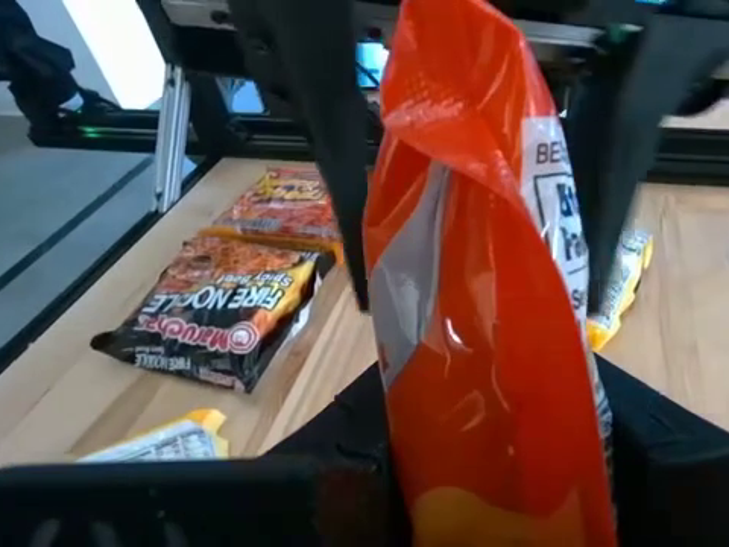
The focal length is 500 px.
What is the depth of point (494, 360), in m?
0.061
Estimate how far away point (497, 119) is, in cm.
6.4
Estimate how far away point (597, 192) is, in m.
0.130
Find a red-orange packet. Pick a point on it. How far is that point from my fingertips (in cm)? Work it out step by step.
Where the fingertips would meet: pixel (486, 358), depth ≈ 10.9 cm
Red-orange packet: pixel (492, 455), depth ≈ 6.1 cm
Forward = object depth - fingertip depth = 6.1 - 10.9 = -4.8 cm
Right of the fingertips ≈ -0.4 cm
Down from the fingertips ≈ 0.4 cm
Distance = √(forward² + right² + down²) = √((-4.8)² + (-0.4)² + 0.4²) = 4.8 cm
